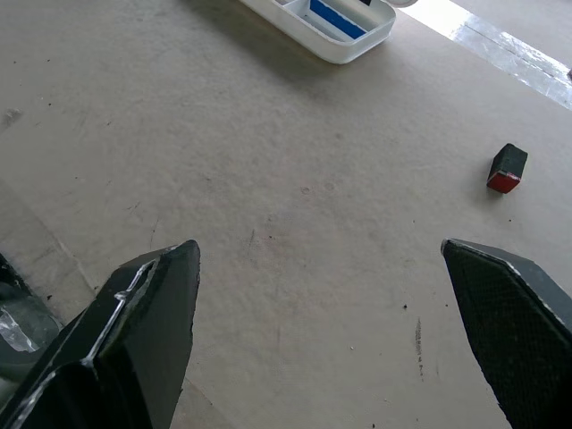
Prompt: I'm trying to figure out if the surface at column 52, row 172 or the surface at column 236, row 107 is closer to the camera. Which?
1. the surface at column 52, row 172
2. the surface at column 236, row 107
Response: 1. the surface at column 52, row 172

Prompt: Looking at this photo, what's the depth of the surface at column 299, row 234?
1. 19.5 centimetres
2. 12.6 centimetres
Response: 1. 19.5 centimetres

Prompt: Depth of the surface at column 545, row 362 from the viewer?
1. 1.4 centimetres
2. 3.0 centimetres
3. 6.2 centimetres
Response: 3. 6.2 centimetres

